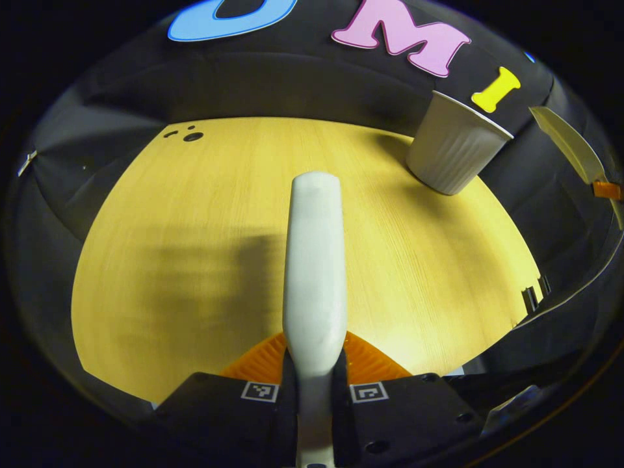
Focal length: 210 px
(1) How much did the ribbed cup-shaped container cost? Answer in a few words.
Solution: Can't tell from the photo.
(2) Range to the spot at (155, 348)?
Solution: 15.6 cm
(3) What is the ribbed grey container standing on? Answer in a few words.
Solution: The light wooden tabletop.
(4) I want to know how far the point at pixel (314, 260) is from the camera.
Solution: 11.6 cm
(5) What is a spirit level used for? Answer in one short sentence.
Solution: It shows whether a surface is level or upright.
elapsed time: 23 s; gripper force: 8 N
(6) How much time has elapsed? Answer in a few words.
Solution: 23 seconds.
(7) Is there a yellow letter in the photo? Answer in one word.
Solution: Yes
